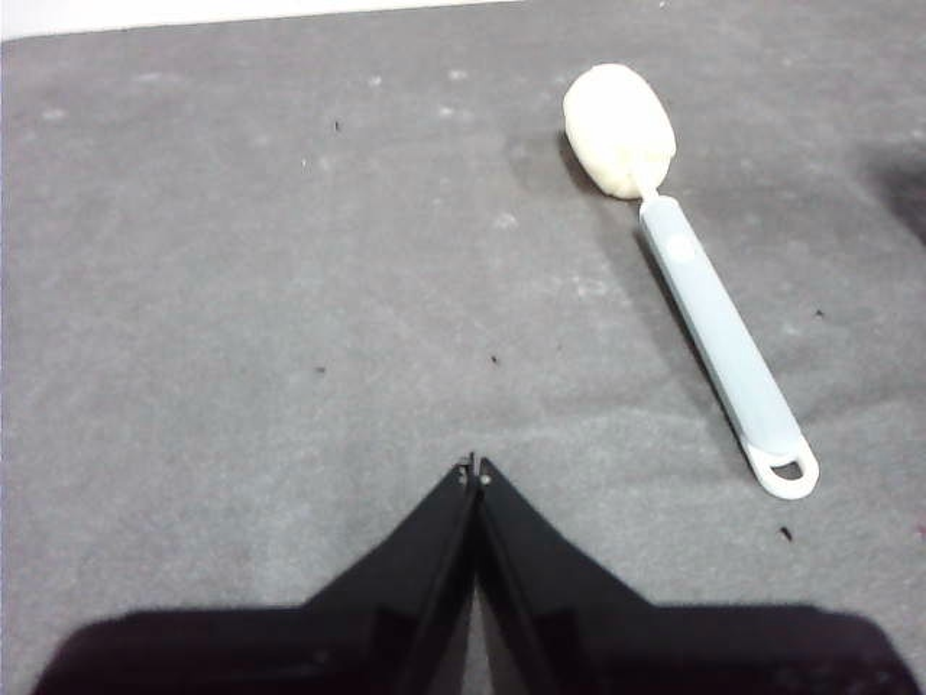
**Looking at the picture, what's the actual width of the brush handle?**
2.0 centimeters

